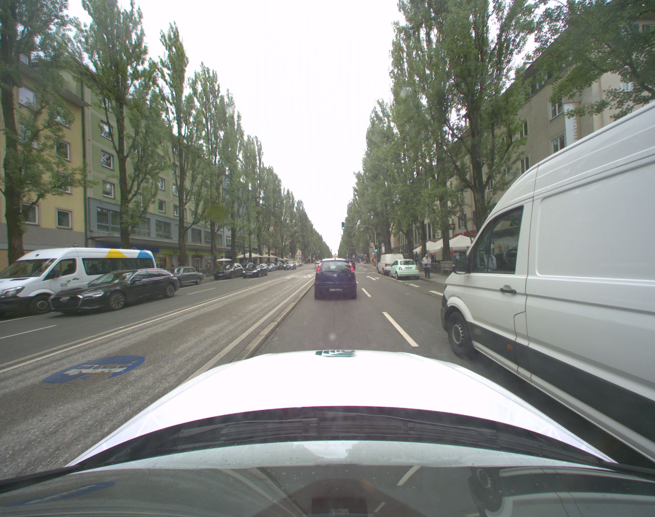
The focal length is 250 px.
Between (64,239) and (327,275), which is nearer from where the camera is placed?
(327,275)

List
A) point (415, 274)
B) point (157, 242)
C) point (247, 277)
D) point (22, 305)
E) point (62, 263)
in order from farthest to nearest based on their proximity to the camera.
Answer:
point (157, 242), point (247, 277), point (415, 274), point (62, 263), point (22, 305)

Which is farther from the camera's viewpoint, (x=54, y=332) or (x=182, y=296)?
(x=182, y=296)

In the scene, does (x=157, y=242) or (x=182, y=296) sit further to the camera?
(x=157, y=242)

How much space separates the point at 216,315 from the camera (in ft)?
21.4

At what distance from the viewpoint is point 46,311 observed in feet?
29.8

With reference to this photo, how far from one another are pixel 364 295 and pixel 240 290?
6.21m

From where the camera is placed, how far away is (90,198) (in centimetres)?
2241

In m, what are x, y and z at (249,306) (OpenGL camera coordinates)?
(-2.61, -1.52, -7.69)

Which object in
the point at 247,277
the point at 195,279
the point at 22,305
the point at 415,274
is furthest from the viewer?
the point at 247,277

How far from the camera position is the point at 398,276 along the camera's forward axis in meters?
17.7

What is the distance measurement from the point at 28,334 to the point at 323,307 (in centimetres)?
753

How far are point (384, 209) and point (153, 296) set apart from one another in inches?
1494

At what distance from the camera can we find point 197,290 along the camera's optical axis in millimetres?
14787

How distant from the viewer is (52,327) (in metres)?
6.66

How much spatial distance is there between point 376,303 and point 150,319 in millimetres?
6599

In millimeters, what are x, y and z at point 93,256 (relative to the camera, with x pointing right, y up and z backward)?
(-10863, 28, -11167)

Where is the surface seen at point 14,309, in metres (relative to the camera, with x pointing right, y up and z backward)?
(-10.87, -1.78, -8.38)

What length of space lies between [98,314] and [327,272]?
7974mm

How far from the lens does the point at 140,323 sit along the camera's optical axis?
598 cm

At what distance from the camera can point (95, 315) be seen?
837 cm

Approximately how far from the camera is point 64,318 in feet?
26.6

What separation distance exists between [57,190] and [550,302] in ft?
65.3
